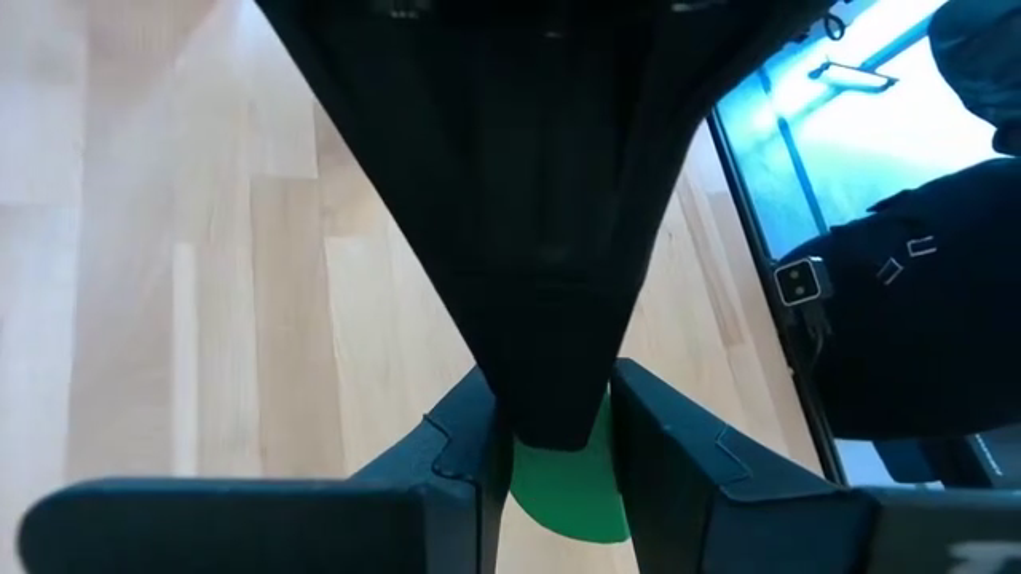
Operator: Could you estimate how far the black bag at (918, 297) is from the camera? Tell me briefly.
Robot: 57.0 cm from the camera.
